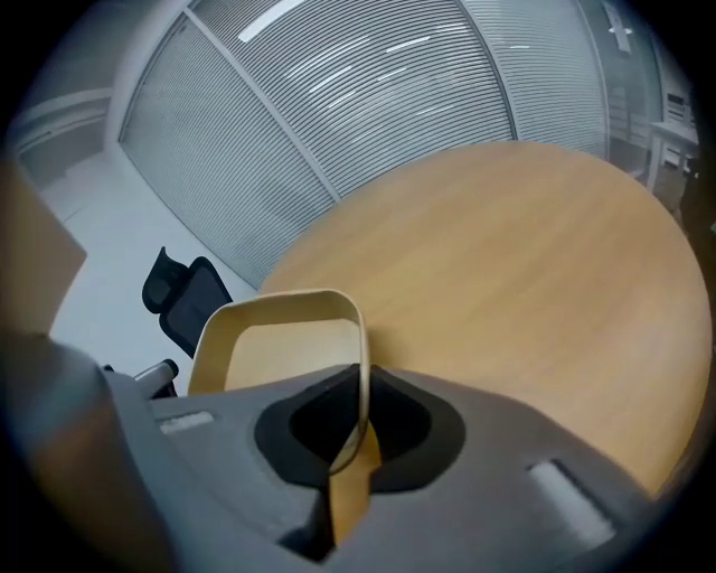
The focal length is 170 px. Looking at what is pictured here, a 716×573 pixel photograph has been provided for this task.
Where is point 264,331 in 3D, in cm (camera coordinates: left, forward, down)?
(9.8, 15.6, 4.9)

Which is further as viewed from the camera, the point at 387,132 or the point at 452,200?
the point at 387,132

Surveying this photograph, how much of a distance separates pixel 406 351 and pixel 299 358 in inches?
4.00

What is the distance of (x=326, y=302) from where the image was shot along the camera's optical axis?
5.67 inches

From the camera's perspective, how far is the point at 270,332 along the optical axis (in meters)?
0.155

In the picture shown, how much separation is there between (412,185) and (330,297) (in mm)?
471

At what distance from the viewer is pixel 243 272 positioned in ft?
4.245

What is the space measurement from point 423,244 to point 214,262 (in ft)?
5.249

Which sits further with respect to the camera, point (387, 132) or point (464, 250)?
point (387, 132)

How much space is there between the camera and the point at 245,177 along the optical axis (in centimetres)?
79.1

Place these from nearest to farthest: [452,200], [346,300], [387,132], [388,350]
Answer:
[346,300]
[388,350]
[452,200]
[387,132]

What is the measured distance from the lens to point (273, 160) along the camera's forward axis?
29.36 inches

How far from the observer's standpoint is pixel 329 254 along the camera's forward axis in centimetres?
40.9

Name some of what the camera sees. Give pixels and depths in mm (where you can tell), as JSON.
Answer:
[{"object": "container", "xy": [274, 336], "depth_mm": 153}, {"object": "window wall", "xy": [369, 90]}]

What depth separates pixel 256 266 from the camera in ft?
4.110

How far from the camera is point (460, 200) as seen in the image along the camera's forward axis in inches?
10.81

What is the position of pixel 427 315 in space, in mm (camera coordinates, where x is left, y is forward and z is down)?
(-71, 170, 33)

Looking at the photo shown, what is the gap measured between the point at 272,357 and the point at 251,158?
1.104 meters
